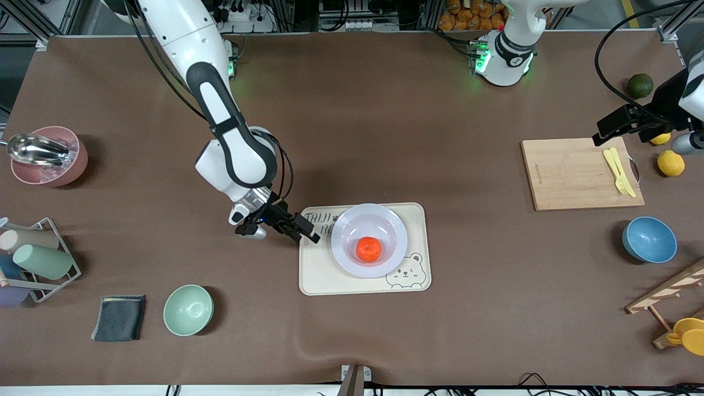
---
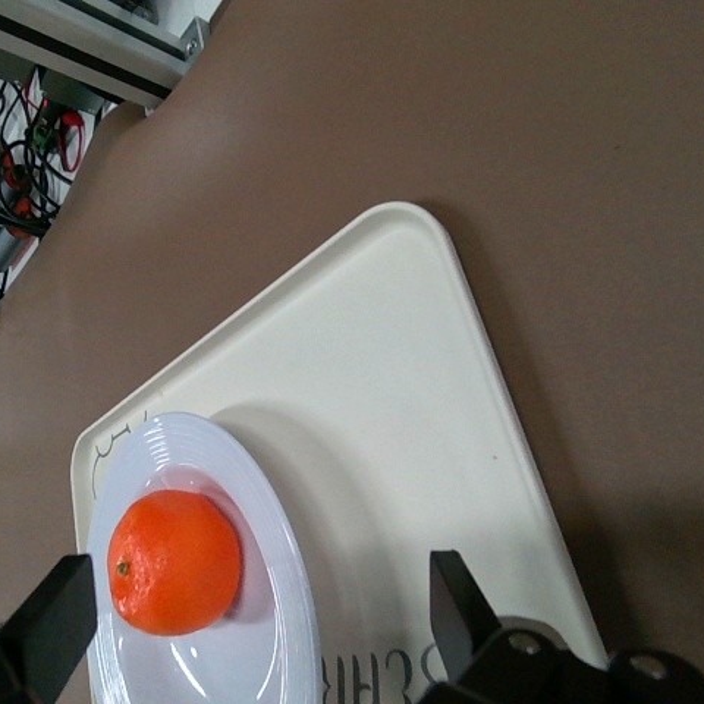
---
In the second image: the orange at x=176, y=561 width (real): 69 mm.
